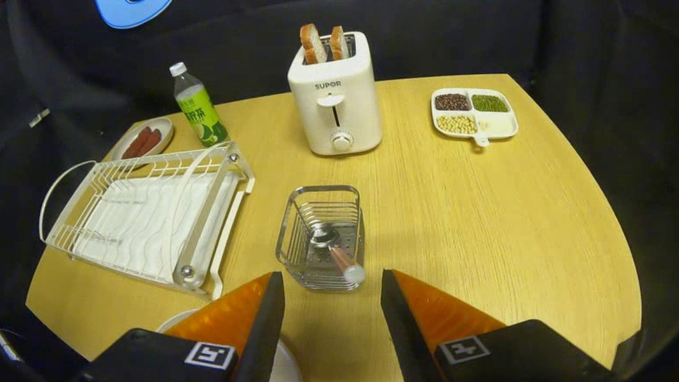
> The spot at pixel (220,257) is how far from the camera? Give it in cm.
34.2
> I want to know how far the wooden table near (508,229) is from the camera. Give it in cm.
31.2
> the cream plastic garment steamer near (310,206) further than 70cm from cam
not visible
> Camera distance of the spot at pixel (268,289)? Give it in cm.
13.0
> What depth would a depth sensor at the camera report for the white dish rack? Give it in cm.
42.9
